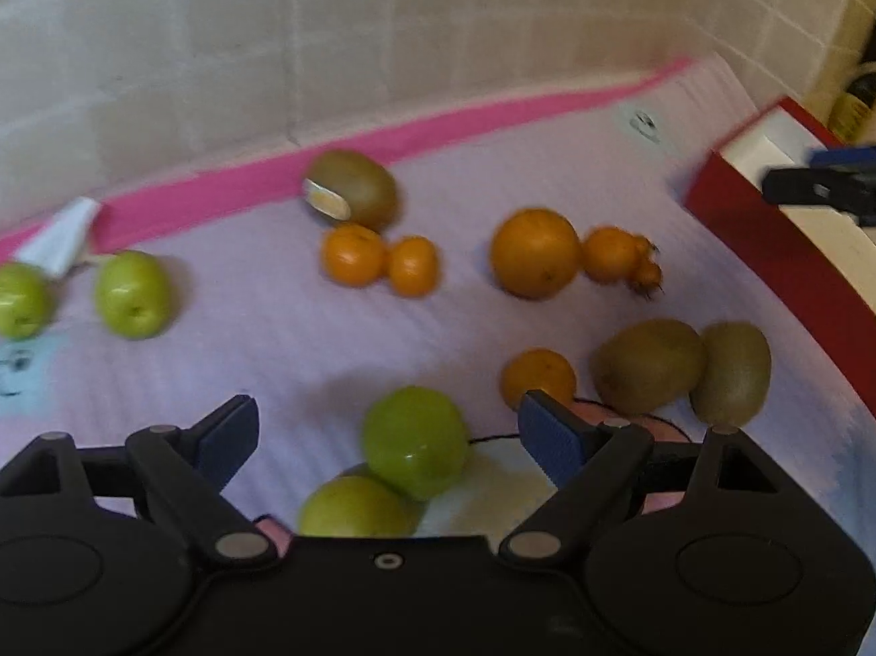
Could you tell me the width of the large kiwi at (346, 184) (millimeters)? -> Approx. 64 millimeters.
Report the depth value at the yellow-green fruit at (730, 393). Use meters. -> Approx. 0.231 meters.
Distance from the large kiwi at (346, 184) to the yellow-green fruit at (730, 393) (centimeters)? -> Approx. 26.5 centimeters.
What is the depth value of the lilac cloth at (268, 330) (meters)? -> Approx. 0.277 meters.
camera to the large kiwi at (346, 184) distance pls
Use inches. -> Approx. 12.2 inches.
